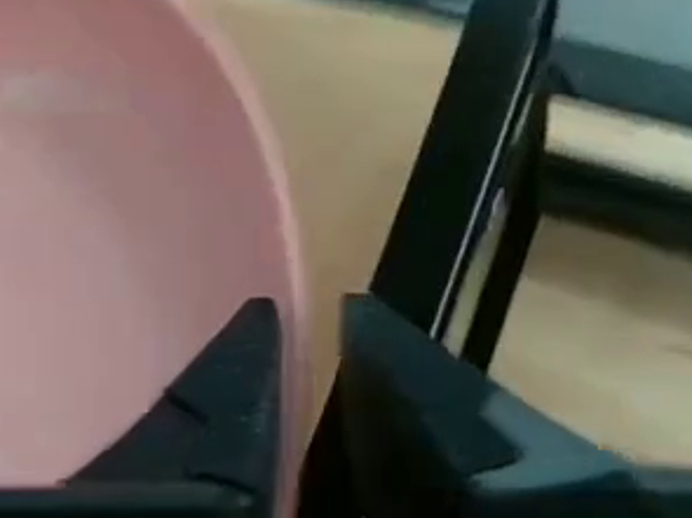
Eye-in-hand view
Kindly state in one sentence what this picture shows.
The picture shows a dark two-fingered gripper positioned around the rim of a pink, rounded object, beside black bars and a light tan surface.
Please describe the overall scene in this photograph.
The photograph is a blurry close-up in which a smooth, pink, round-edged object that resembles a bowl or plate fills the left side. Two dark gripper fingers extend in from the bottom, one on either side of the pink object's rim. On the right, black bar-like structures stand out against a light tan surface that resembles wood.
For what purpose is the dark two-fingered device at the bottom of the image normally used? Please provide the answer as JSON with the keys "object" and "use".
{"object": "gripper", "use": "grasping and holding objects"}
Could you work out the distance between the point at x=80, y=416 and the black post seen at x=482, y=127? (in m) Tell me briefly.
Estimated: 0.097 m.
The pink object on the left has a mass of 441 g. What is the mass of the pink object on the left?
The mass of the pink object is 441 g.
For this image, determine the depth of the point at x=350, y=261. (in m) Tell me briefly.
The point at x=350, y=261 sits about 0.153 m away.
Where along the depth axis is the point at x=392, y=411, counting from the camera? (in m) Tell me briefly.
Depth: 0.079 m.
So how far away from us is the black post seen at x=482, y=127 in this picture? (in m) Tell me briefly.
Approximately 0.122 m.
